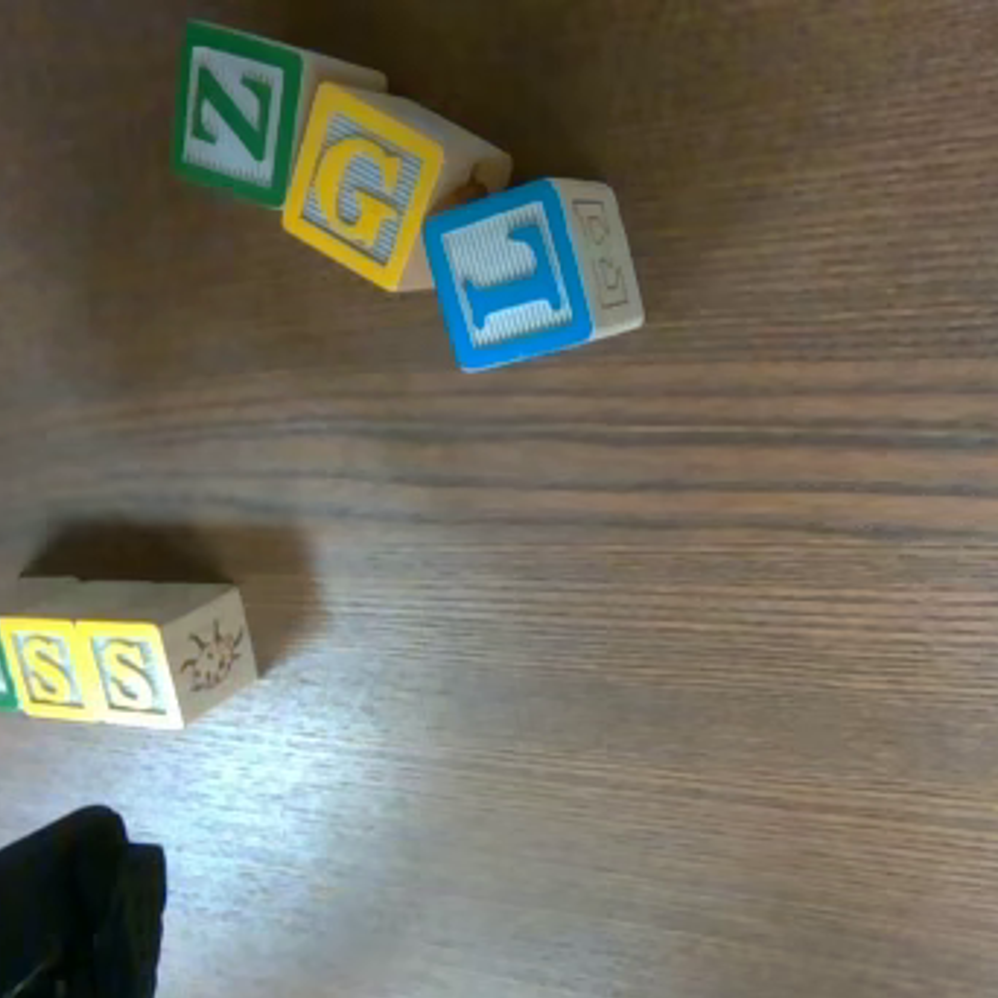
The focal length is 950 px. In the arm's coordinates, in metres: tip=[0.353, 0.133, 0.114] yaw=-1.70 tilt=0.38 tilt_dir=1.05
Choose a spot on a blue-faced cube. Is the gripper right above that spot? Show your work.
Blue-faced cube: at (526, 249)
Spot straight below the gripper: (798, 535)
Offset right in the picture ≈ -0.048 m
Offset up in the picture ≈ 0.060 m
Picture right, in the arm's axes = (cos(yaw), sin(yaw)) = (cos(-1.70), sin(-1.70)) = (-0.129, -0.992)
Picture up, in the arm's axes = (-sin(yaw), cos(yaw)) = (0.992, -0.129)
Move = offset right × picture right + offset up × picture up = -0.048 × (-0.129, -0.992) + 0.060 × (0.992, -0.129) = (0.066, 0.040) m
Target = tip + move = (0.353, 0.133) + (0.066, 0.040) = (0.419, 0.173) m
Distance to move = √(0.066² + 0.040²) = 0.077 m
Lined up (within 0.02 m)? 0.077 ≥ 0.02, so no
